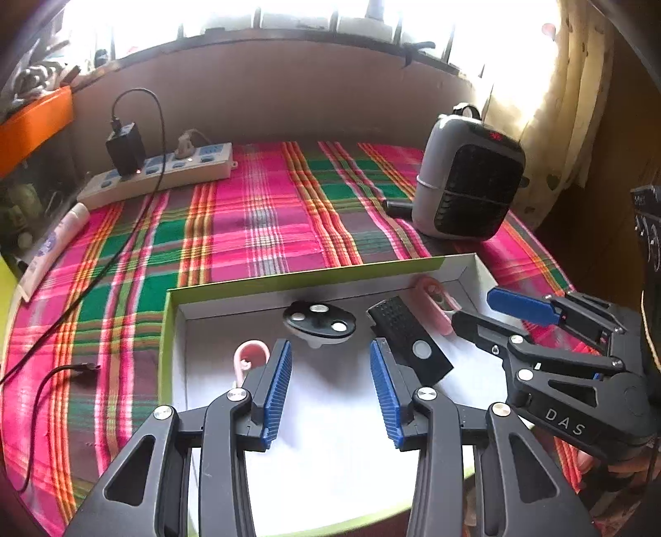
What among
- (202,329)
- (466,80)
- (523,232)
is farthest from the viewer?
(466,80)

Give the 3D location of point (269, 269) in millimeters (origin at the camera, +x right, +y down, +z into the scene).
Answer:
(-49, -9, 204)

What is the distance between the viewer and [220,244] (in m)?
0.215

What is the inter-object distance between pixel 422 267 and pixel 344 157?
0.870 feet

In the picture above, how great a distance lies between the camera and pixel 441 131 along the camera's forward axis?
7.13 inches

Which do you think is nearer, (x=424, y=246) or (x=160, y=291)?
(x=160, y=291)

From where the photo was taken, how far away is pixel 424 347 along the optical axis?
14.8 cm

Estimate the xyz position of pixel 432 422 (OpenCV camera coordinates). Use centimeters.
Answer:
(3.1, 4.2, 6.3)

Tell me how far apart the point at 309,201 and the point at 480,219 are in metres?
0.188

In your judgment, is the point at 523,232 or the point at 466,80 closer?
the point at 523,232

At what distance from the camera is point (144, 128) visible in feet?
0.999

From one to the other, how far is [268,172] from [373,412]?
12.06 inches

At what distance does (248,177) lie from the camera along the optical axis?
0.987 feet

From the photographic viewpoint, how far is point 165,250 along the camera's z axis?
20.3 centimetres

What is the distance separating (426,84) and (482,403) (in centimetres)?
58.8

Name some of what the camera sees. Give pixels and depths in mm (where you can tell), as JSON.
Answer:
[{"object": "black remote-like bar", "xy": [407, 341], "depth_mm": 151}, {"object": "grey fan heater", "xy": [467, 182], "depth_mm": 199}, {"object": "charger", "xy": [125, 150]}, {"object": "pink-and-white clip", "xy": [432, 302], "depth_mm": 179}, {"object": "pink clip", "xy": [248, 356], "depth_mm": 138}]

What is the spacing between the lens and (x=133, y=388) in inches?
4.84

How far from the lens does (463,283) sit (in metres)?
0.216
